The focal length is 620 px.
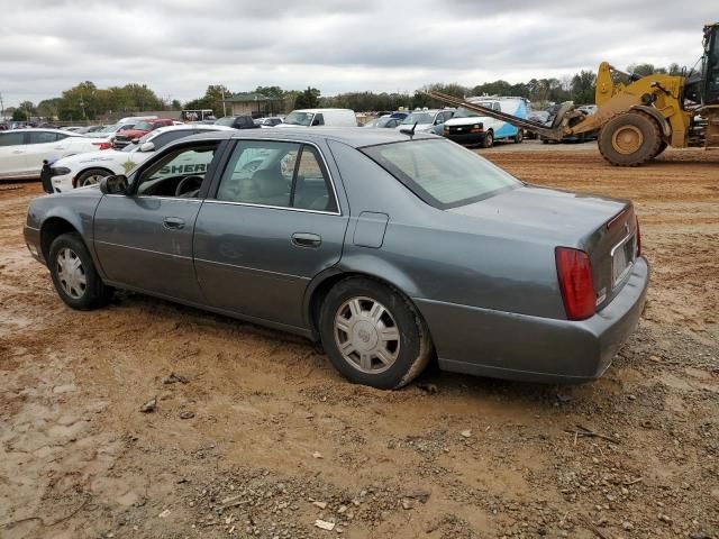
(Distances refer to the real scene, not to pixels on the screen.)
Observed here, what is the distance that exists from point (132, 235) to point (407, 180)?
2.31 metres

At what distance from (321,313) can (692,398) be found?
2227 mm

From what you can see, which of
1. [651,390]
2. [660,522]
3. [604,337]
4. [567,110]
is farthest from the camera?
[567,110]

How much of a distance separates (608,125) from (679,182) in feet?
11.8

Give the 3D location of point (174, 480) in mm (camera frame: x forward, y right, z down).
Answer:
(3000, -893, 1018)

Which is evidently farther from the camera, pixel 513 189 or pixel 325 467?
pixel 513 189

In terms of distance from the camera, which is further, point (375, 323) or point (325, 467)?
point (375, 323)

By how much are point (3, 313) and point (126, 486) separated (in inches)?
135

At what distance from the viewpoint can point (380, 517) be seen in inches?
106

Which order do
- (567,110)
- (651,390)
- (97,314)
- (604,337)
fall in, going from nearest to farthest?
(604,337) → (651,390) → (97,314) → (567,110)

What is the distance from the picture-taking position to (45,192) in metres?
13.4

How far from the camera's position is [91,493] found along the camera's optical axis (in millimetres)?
2924

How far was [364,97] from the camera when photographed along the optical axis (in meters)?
79.5

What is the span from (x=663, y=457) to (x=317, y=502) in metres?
1.70

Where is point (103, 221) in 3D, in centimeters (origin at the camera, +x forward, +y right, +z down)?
(497, -205, -38)

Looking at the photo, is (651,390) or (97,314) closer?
(651,390)

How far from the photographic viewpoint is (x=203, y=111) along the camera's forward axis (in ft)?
202

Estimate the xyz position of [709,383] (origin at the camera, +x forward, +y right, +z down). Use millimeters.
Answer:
(3771, 2126, 693)

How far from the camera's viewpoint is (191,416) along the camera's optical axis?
3600mm

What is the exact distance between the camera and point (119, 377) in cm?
414

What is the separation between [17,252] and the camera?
27.1ft

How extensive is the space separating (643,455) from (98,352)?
3.67 metres

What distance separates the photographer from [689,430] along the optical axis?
3.27 meters
